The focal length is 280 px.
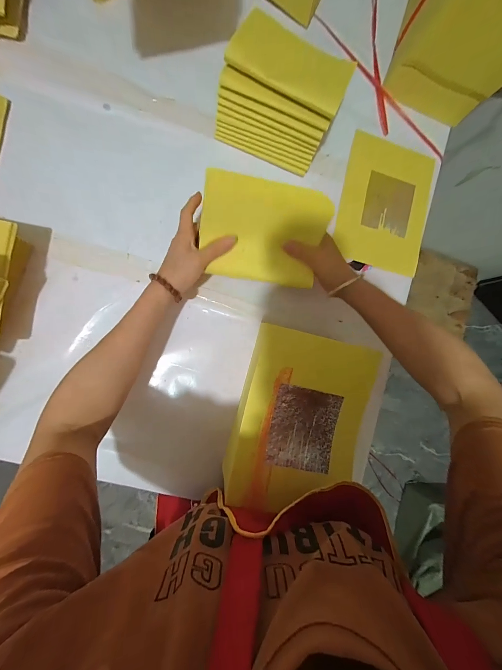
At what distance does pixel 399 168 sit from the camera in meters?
0.496

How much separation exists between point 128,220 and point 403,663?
1.751 feet

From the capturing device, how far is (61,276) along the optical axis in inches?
16.53

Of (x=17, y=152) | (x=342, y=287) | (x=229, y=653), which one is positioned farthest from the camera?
(x=17, y=152)

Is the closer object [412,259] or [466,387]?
[466,387]

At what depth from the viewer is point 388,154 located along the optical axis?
488 mm

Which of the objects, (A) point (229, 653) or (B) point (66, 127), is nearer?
(A) point (229, 653)

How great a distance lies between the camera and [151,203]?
1.474 ft

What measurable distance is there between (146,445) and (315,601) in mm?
333

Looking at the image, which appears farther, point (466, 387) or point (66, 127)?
point (66, 127)

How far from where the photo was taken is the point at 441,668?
13.5 cm

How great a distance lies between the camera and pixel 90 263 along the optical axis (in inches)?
16.84

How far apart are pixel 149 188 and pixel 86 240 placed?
5.11 inches

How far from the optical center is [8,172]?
0.417m

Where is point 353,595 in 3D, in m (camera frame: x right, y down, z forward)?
(0.063, 0.161, 0.171)

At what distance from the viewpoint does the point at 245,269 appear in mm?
381

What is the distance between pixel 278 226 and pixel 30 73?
45.0 cm

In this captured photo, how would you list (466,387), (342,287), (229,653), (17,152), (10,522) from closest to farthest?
(229,653), (10,522), (466,387), (342,287), (17,152)

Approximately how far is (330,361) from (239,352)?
0.156 meters

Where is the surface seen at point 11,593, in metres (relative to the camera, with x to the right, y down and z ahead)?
(-0.132, 0.142, 0.152)

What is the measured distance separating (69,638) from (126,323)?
0.258 m

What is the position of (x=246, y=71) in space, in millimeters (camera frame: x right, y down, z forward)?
(-6, -356, 374)

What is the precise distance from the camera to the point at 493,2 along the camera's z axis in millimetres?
348
